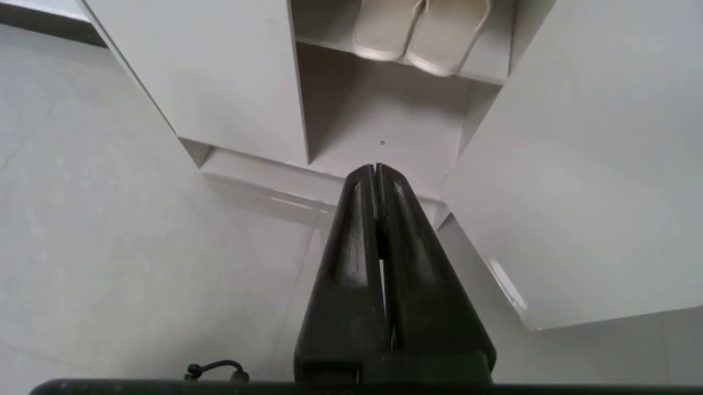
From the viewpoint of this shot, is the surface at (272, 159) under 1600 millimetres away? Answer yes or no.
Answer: Yes
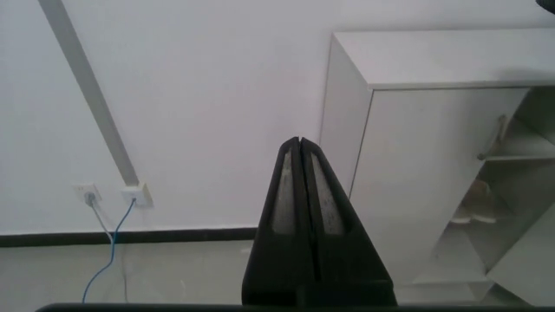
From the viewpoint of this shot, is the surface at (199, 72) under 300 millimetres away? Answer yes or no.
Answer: No
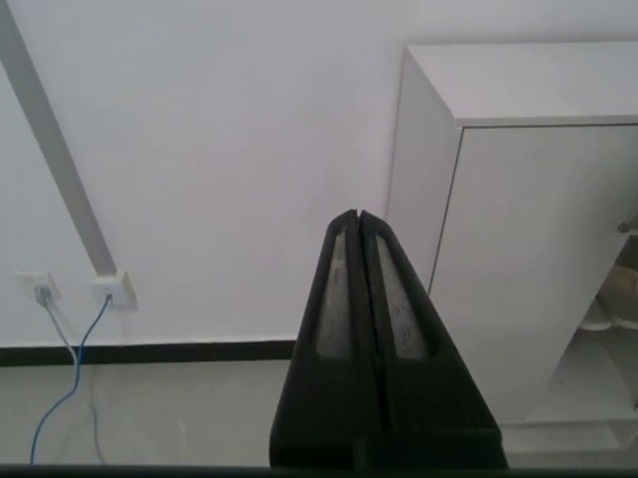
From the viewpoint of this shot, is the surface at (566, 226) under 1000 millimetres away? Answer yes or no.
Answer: Yes
